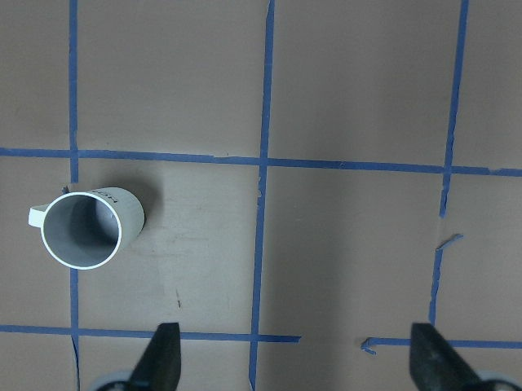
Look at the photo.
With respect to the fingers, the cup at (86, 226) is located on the left.
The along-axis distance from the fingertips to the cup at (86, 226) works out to 32 cm.
